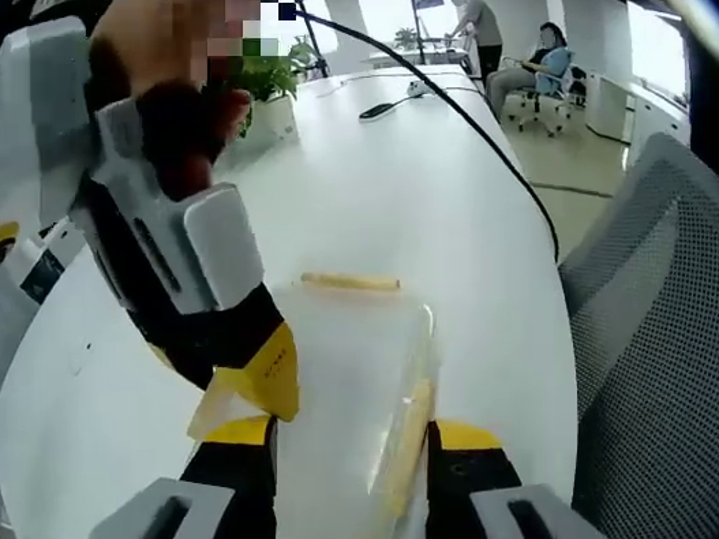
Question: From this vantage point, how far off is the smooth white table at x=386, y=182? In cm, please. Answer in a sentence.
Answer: The smooth white table at x=386, y=182 sits 39 cm from the camera.

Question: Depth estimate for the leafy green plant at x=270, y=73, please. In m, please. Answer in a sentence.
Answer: The estimated depth of the leafy green plant at x=270, y=73 from the camera is 0.52 m.

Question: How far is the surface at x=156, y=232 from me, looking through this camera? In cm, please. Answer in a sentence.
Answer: Measured from the camera, the surface at x=156, y=232 is 6 cm away.

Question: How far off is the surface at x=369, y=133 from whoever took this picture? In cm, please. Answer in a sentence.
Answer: From where the picture was taken, the surface at x=369, y=133 is about 56 cm away.

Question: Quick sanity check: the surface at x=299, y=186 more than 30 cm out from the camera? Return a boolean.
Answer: true

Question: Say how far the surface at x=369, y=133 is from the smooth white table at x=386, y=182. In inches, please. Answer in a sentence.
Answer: The Euclidean distance from the surface at x=369, y=133 to the smooth white table at x=386, y=182 measures 9 in.

